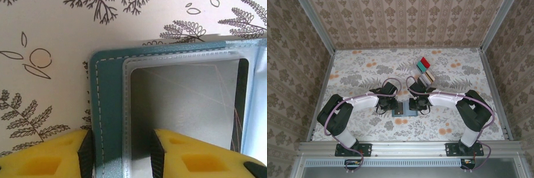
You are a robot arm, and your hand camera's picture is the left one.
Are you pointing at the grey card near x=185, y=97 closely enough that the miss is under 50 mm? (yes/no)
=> yes
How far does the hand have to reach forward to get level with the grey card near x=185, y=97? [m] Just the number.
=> 0.012
